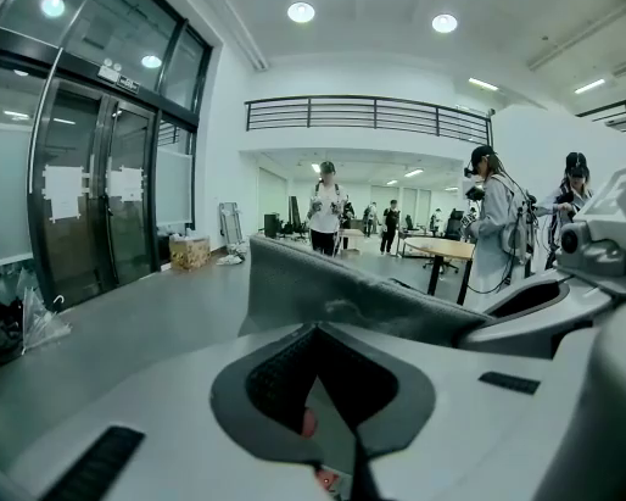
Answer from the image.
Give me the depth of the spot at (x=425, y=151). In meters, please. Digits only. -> 3.192
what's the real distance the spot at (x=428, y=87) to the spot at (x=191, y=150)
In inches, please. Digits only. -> 207.9
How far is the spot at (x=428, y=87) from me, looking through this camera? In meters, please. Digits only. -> 2.883
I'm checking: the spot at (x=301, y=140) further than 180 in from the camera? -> no
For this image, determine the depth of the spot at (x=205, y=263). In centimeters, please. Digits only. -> 289.8
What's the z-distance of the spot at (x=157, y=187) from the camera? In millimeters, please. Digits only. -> 2148
